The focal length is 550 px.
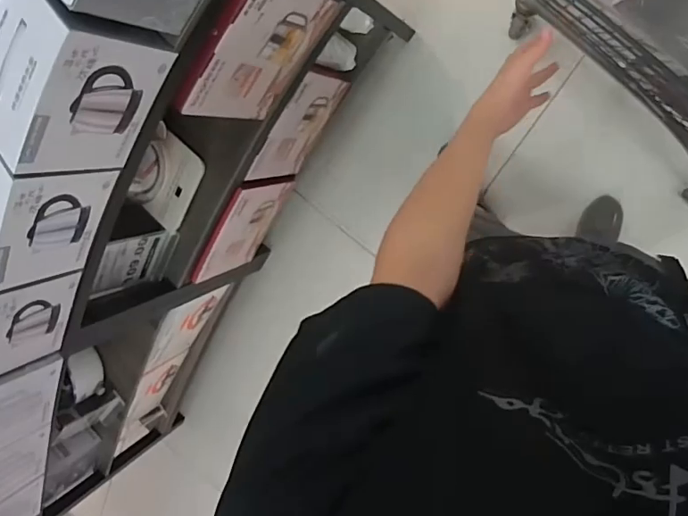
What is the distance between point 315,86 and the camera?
121.6 cm

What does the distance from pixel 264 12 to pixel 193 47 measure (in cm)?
14.8

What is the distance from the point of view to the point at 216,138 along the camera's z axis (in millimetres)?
1142

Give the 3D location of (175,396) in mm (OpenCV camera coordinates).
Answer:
(-637, 504, 1906)

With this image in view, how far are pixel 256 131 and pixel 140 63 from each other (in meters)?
0.477

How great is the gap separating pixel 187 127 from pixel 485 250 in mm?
804

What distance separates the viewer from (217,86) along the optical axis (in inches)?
33.86

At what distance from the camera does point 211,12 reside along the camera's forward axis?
2.332 feet

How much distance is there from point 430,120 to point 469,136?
92.7 centimetres

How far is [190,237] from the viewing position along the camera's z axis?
4.019 ft

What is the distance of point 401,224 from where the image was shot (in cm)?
45.9

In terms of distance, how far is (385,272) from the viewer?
42.9 cm

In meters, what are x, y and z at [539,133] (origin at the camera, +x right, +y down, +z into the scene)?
(0.505, -0.322, 1.341)

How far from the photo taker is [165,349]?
1493 mm

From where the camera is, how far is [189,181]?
45.97 inches

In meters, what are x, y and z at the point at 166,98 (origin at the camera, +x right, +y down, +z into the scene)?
(-0.274, -0.215, 0.761)
